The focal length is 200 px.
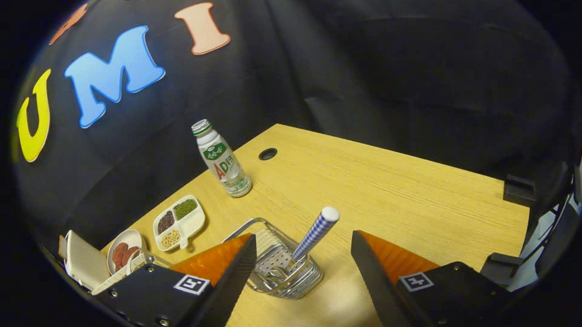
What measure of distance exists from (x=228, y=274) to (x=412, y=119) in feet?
2.419

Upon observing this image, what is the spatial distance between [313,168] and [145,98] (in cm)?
61.7

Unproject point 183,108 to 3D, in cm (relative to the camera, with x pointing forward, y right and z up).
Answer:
(61.9, -39.3, 22.3)

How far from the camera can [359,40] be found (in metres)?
0.529

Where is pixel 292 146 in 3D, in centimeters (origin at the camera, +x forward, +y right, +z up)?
(56.9, 0.4, 5.7)

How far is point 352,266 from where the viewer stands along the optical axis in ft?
0.756

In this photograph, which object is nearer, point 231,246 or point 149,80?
point 231,246

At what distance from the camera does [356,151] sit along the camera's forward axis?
452 mm

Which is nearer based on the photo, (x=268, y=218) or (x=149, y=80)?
(x=268, y=218)

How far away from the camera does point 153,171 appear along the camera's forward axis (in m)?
0.580

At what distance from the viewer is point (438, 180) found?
0.295 meters

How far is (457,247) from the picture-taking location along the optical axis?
18.0 centimetres

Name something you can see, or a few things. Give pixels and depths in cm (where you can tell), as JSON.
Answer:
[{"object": "small dish", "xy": [124, 251]}, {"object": "small bottle", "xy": [220, 158], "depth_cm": 37.3}, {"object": "wire basket", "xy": [282, 272]}, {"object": "pale rack", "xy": [113, 279]}, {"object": "wooden table", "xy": [409, 200], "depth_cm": 29.2}, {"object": "spoon", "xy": [315, 233]}]

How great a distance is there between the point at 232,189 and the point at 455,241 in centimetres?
43.6

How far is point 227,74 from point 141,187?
59.1 cm

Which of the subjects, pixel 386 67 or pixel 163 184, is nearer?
pixel 386 67

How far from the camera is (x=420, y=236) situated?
0.746ft

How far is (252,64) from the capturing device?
0.741m
